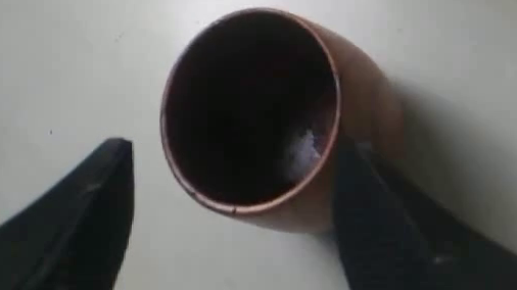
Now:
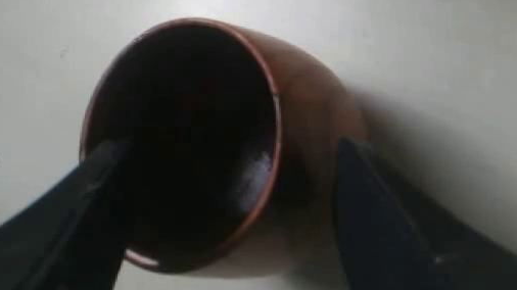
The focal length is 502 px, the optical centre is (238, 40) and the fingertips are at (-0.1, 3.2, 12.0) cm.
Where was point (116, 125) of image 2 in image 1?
[189, 100]
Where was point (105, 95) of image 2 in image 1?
[182, 74]
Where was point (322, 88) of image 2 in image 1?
[368, 73]
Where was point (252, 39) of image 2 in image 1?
[315, 28]
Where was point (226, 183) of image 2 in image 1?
[274, 154]
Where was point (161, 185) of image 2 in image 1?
[222, 152]
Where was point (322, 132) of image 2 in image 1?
[369, 112]
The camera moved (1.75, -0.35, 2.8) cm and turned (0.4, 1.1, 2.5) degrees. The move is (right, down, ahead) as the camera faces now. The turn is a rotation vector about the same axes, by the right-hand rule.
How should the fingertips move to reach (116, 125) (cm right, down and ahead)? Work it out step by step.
Same point in image 1: (189, 100)
Lens distortion: small
Corrected for the turn = (189, 100) rotated by (-0.4, -1.1, -2.5) degrees = (182, 106)
Disparity in x = 182 − 116 = 66 px
Pixels from centre = 182 − 238 = -56 px
Depth = (focal length × move right − pixels from centre × move ahead) ÷ disparity = (502 × 1.75 − (-56) × 2.8) ÷ 66 = (878.5 − (-156.8)) ÷ 66 = 1035.3 ÷ 66 = 15.7 cm
Right of the camera = (x − centre x) × depth ÷ focal length = (116 − 238) × 15.7 ÷ 502 = -3.8 cm
Down from the camera = (y − centre y) × depth ÷ focal length = (125 − 40) × 15.7 ÷ 502 = 2.7 cm
From the fingertips = (right, down, depth) − fingertips = (-3.8, 2.7, 15.7) − (-0.1, 3.2, 12.0) = (-3.7, -0.5, 3.7) cm
Would closing now pinch that exact spot? no
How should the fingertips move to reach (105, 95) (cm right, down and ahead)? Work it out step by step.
Same point in image 1: (182, 74)
Lens distortion: small
Corrected for the turn = (182, 74) rotated by (-0.4, -1.1, -2.5) degrees = (174, 80)
Disparity in x = 174 − 105 = 69 px
Pixels from centre = 174 − 238 = -64 px
Depth = (focal length × move right − pixels from centre × move ahead) ÷ disparity = (502 × 1.75 − (-64) × 2.8) ÷ 69 = (878.5 − (-179.2)) ÷ 69 = 1057.7 ÷ 69 = 15.3 cm
Right of the camera = (x − centre x) × depth ÷ focal length = (105 − 238) × 15.3 ÷ 502 = -4.1 cm
Down from the camera = (y − centre y) × depth ÷ focal length = (95 − 40) × 15.3 ÷ 502 = 1.7 cm
From the fingertips = (right, down, depth) − fingertips = (-4.1, 1.7, 15.3) − (-0.1, 3.2, 12.0) = (-4.0, -1.5, 3.3) cm
Would closing now pinch that exact spot? no
